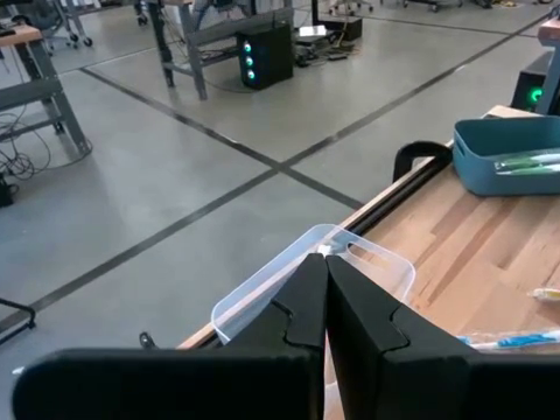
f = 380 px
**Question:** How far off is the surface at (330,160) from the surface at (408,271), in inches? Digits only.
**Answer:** 82.7

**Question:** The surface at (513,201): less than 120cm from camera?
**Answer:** Yes

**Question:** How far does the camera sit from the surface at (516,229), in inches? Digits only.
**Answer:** 21.8

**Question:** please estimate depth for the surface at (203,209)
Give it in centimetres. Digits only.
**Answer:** 216.4

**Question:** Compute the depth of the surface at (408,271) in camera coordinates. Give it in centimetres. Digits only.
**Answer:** 41.7

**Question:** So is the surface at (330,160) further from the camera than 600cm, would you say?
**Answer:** No

